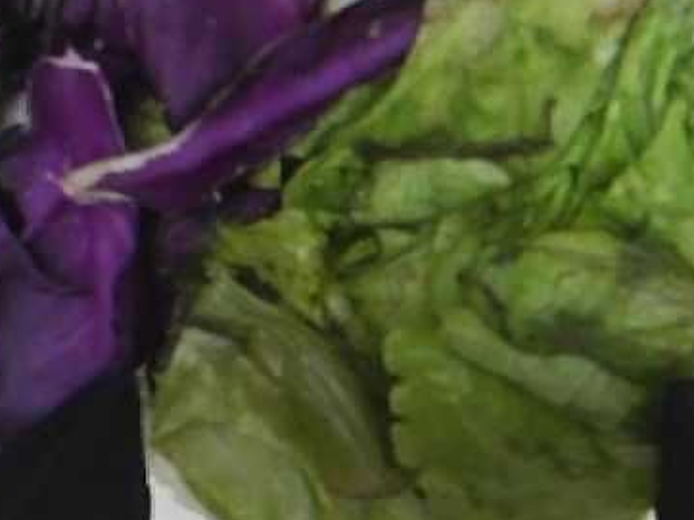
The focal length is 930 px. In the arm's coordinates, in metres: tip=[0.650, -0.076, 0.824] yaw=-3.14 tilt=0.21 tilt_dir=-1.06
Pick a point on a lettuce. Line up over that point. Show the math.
Lettuce: at (553, 281)
Spot straight below the gripper: (406, 444)
Error right in the image ≈ 0.017 m
Error up in the image ≈ 0.024 m
Image right, in the arm's axes = (cos(yaw), sin(yaw)) = (cos(-3.14), sin(-3.14)) = (-1.000, -0.002)
Image up, in the arm's axes = (-sin(yaw), cos(yaw)) = (0.002, -1.000)
Move = error right · image right + error up · image up = 0.017 · (-1.000, -0.002) + 0.024 · (0.002, -1.000) = (-0.017, -0.024) m
New position = tip + move = (0.650, -0.076) + (-0.017, -0.024) = (0.633, -0.100) m
Distance to move = √((-0.017)² + (-0.024)²) = 0.029 m
Lined up before the move (within 0.02 m)? 0.029 ≥ 0.02, so no
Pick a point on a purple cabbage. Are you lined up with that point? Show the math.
Purple cabbage: at (0, 50)
Spot straight below the gripper: (406, 444)
Error right in the image ≈ -0.058 m
Error up in the image ≈ 0.049 m
Image right, in the arm's axes = (cos(yaw), sin(yaw)) = (cos(-3.14), sin(-3.14)) = (-1.000, -0.002)
Image up, in the arm's axes = (-sin(yaw), cos(yaw)) = (0.002, -1.000)
Move = error right · image right + error up · image up = -0.058 · (-1.000, -0.002) + 0.049 · (0.002, -1.000) = (0.058, -0.049) m
New position = tip + move = (0.650, -0.076) + (0.058, -0.049) = (0.708, -0.125) m
Distance to move = √(0.058² + (-0.049)²) = 0.076 m
Lined up (within 0.02 m)? 0.076 ≥ 0.02, so no
